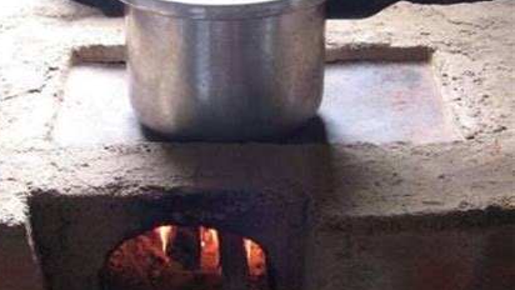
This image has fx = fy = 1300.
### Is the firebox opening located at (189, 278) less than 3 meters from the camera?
yep

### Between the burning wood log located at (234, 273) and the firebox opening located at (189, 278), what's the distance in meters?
0.11

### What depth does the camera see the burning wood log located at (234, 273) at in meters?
1.42

